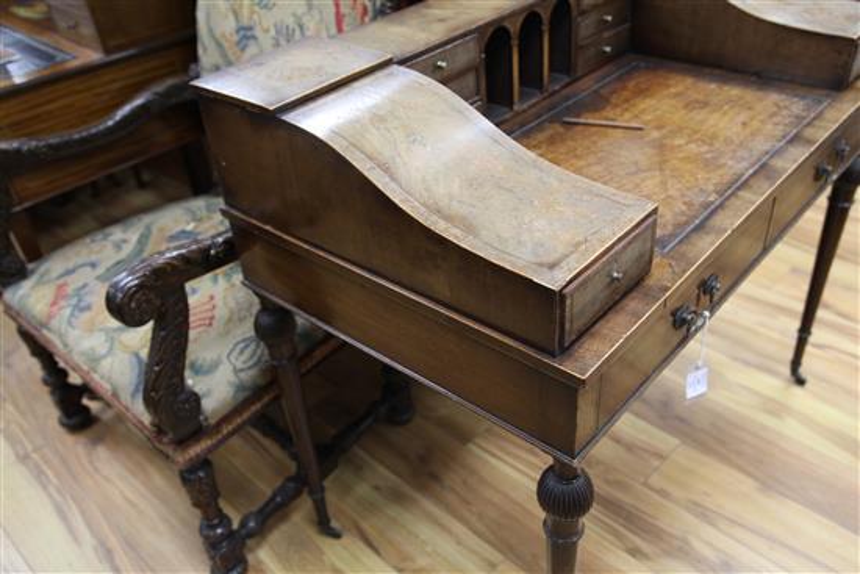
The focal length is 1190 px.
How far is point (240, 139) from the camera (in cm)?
159.8
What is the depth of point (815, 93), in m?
1.882
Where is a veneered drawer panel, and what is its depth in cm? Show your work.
Pixel: (685, 293)
Opposite edges: (598, 427), (768, 210)
Size in the image = sqrt((768 - 598)^2 + (427 - 210)^2) = 276 px
Real size: about 36.0 cm
Depth = focal length * real size / size in the image = 1190 * 36.0 / 276 = 155.2 cm
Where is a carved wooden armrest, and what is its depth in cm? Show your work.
Pixel: (169, 326)
Opposite edges: (163, 434), (171, 249)
Size in the image = sqrt((171 - 163)^2 + (434 - 249)^2) = 185 px
Real size: about 26.9 cm
Depth = focal length * real size / size in the image = 1190 * 26.9 / 185 = 173.0 cm
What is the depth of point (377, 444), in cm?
234.4
